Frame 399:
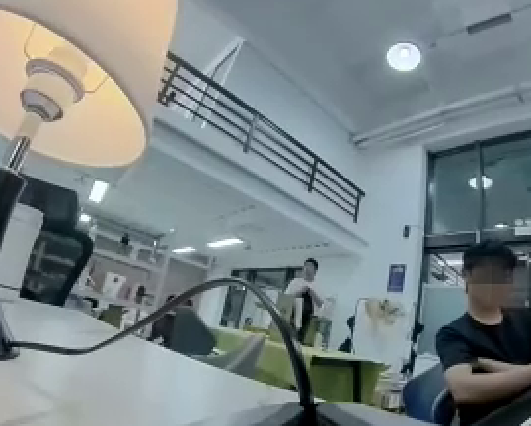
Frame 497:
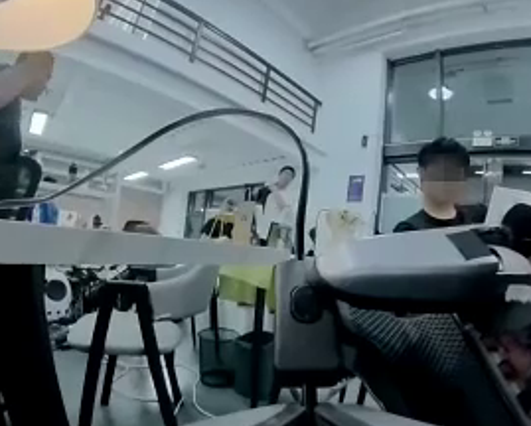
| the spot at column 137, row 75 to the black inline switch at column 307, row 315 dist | 3.57 m |
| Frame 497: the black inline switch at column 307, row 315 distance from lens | 0.11 m |
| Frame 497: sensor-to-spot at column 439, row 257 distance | 0.10 m |
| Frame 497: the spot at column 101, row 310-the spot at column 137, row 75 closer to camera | the spot at column 101, row 310 |
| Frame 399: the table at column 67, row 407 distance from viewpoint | 0.13 m |
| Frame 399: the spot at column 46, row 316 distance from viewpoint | 0.44 m |
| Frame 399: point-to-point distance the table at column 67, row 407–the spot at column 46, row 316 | 0.42 m |
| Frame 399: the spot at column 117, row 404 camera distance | 0.15 m |
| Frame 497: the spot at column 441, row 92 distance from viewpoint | 4.25 m |
